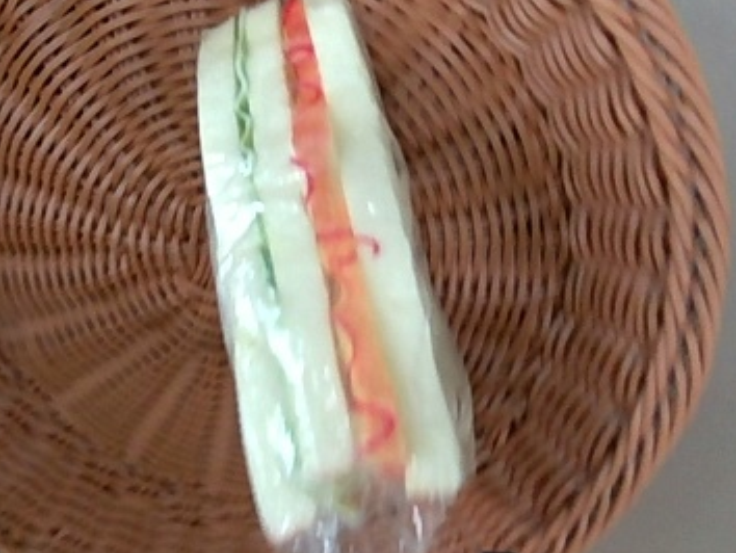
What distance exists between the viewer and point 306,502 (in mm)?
179

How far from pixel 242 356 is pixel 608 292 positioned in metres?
0.127

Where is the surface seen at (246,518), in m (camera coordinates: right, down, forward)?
(-0.050, 0.098, 0.321)

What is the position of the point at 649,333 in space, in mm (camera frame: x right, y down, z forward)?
(83, 17, 246)

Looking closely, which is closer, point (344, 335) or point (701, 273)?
point (344, 335)

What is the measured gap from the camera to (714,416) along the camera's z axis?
311mm

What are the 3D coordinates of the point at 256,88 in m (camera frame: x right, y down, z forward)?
(-0.030, -0.050, 0.215)

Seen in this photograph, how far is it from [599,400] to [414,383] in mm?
102

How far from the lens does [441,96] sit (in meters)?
0.261

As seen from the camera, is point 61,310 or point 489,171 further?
point 61,310

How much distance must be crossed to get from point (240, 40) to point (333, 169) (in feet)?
0.165

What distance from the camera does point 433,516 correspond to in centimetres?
18.6

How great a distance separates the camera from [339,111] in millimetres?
208

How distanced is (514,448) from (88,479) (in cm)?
16.7

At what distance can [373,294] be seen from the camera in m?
0.193

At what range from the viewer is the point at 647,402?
0.804ft

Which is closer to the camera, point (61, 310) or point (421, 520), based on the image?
point (421, 520)

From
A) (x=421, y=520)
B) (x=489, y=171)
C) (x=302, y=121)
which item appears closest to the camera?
(x=421, y=520)

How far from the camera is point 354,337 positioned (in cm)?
18.9

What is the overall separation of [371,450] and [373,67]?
5.20 inches

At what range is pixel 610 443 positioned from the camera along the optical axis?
260 mm

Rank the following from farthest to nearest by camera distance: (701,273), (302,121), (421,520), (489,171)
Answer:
(489,171)
(701,273)
(302,121)
(421,520)

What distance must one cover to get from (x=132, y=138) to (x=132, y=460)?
0.429ft
